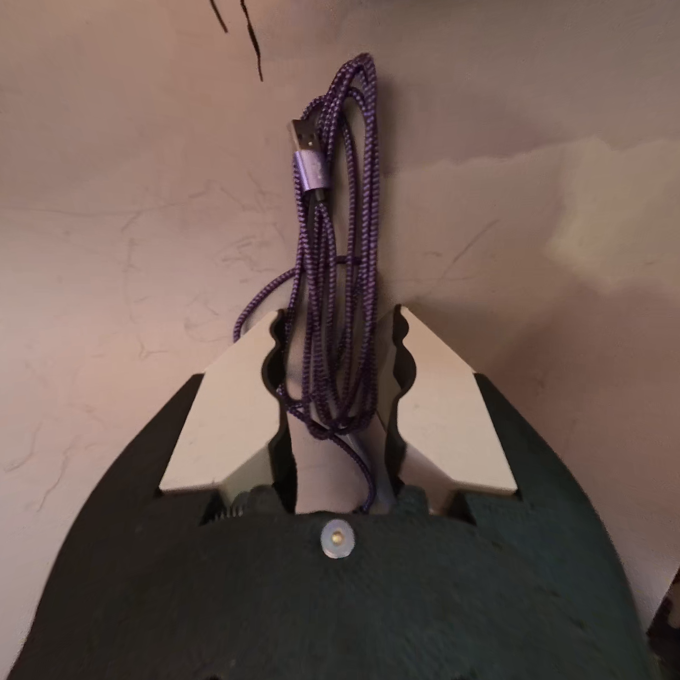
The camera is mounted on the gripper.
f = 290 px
**Question:** How much distance separates the camera from pixel 679,503, in mm? Format: JSON
**Answer:** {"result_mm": 171}

**Question:** Depth reading at pixel 372,403, in mm? Format: JSON
**Answer:** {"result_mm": 154}

**Question:** Would you say pixel 633,495 or pixel 450,181 is farther from the camera? Format: JSON
**Answer:** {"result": "pixel 633,495"}

**Question:** the depth at pixel 8,78, in mm? Format: JSON
**Answer:** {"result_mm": 135}

**Question:** Checking: how far is pixel 450,181 from pixel 372,403, in mm? Format: JSON
**Answer:** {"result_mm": 120}

**Question:** How far off is pixel 533,110 from whoever took this picture, in mm? Format: JSON
**Answer:** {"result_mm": 136}

**Question:** Tell me the distance between the camera and pixel 666,571. Use mm. Format: JSON
**Answer:** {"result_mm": 179}

